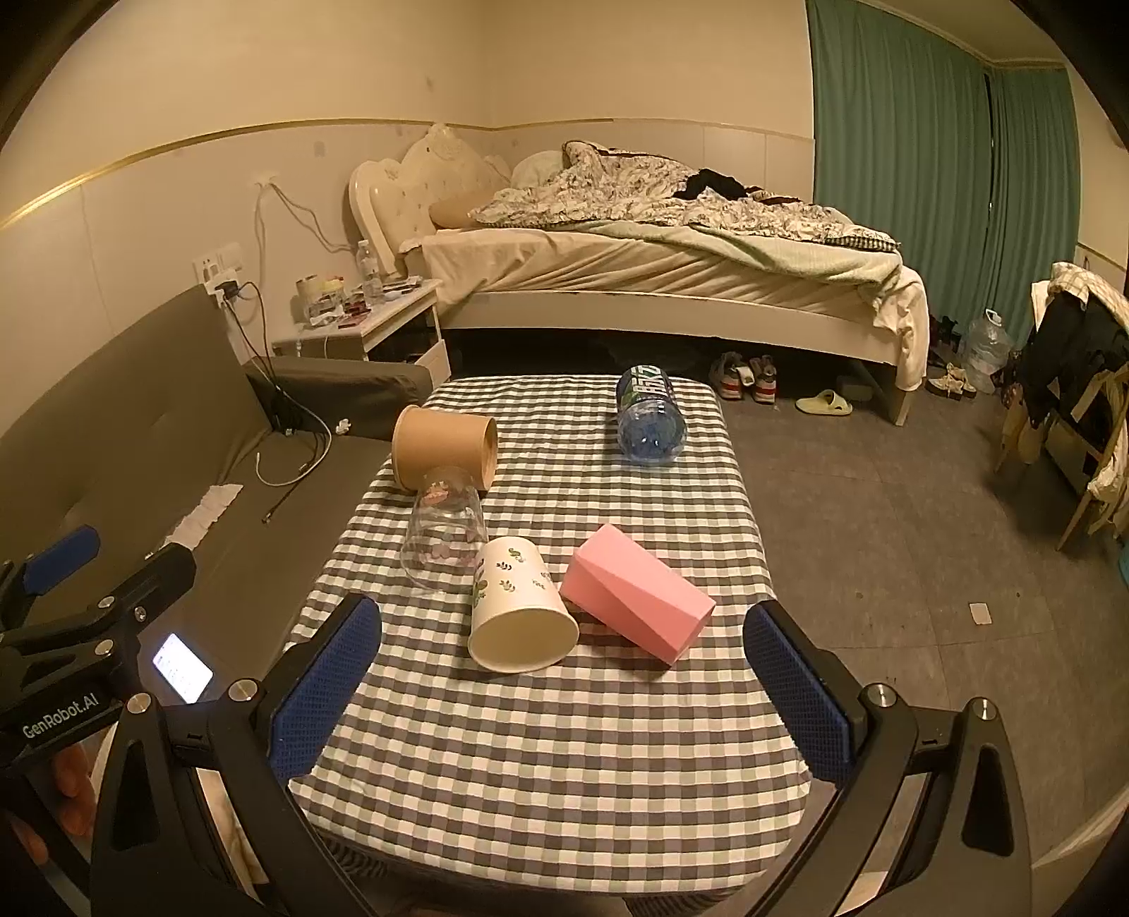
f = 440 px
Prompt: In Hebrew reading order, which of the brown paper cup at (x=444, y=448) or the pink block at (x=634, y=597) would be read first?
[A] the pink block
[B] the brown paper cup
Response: A

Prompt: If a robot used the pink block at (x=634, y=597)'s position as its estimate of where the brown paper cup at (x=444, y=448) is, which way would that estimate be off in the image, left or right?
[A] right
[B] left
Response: A

